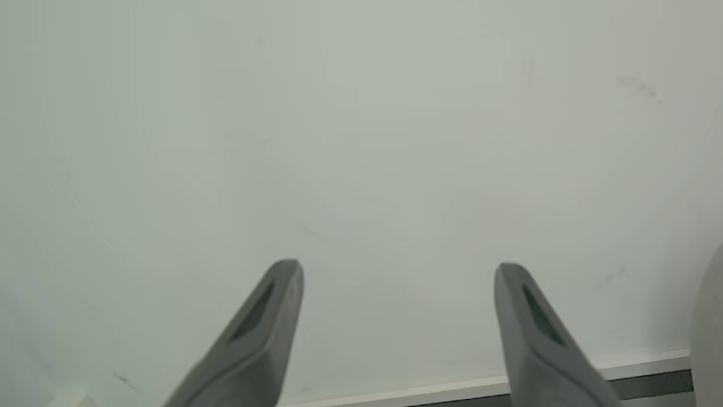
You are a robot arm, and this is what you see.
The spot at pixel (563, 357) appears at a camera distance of 3.0in.
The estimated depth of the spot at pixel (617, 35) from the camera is 19.0in.
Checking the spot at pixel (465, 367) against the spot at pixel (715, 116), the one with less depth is the spot at pixel (715, 116).
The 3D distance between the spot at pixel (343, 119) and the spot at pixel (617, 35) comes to 12.0in.
